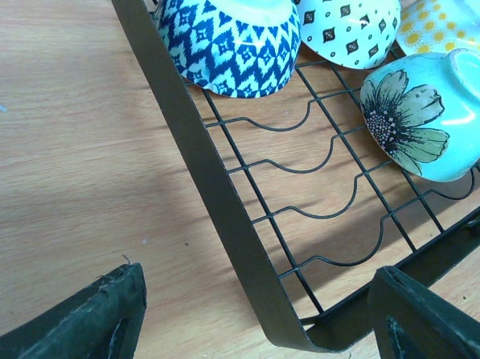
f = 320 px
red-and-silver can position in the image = red-and-silver can not visible
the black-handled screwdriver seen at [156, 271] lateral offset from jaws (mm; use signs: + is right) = not in view
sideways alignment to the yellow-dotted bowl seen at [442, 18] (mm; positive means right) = 177
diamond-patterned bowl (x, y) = [345, 22]
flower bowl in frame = 1
